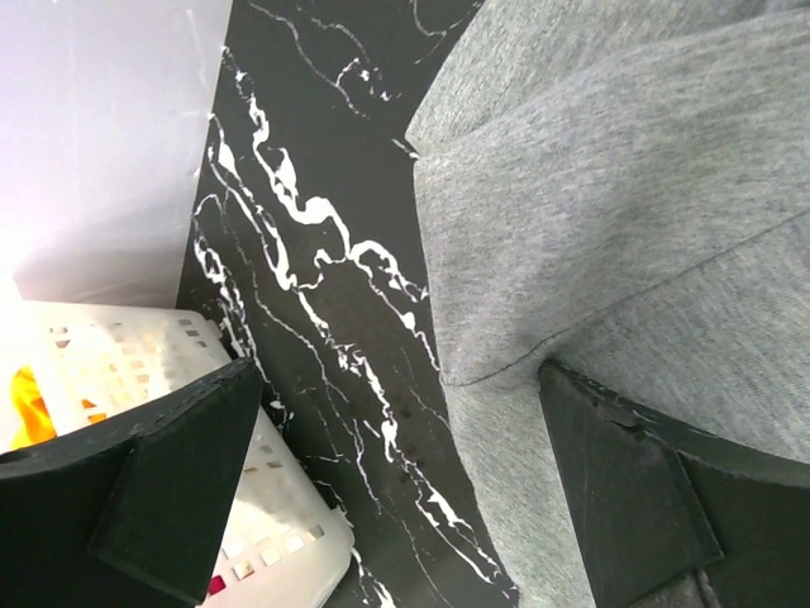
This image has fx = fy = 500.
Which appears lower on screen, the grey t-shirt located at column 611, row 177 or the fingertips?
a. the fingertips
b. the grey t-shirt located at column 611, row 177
a.
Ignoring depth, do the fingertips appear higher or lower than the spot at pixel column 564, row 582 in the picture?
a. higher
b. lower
a.
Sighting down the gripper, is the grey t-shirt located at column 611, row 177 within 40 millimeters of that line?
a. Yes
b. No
b.
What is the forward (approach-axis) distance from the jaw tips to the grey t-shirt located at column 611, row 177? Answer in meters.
0.008 meters
